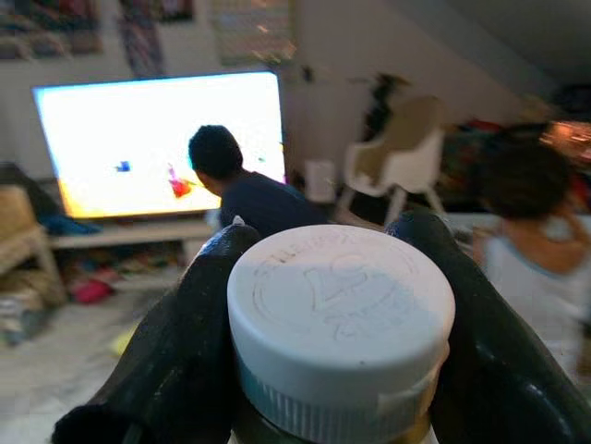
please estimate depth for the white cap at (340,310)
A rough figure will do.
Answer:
Roughly 6 cm
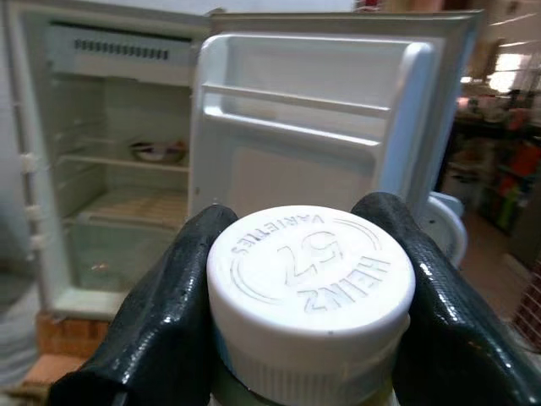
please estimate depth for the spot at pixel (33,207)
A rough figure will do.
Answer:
Roughly 79 cm
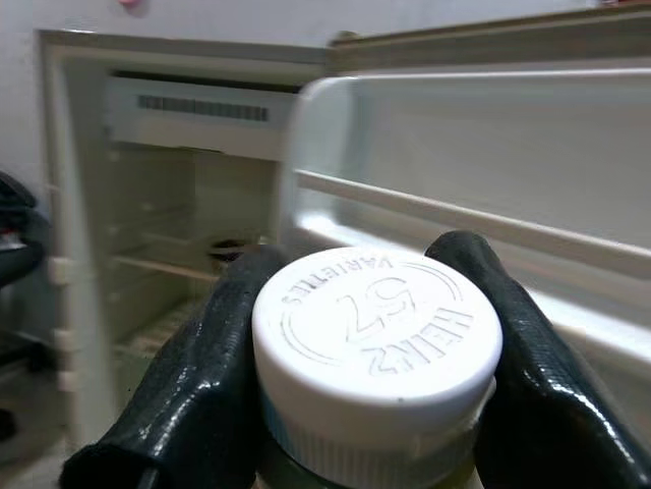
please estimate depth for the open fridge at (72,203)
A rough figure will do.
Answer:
Roughly 62 cm
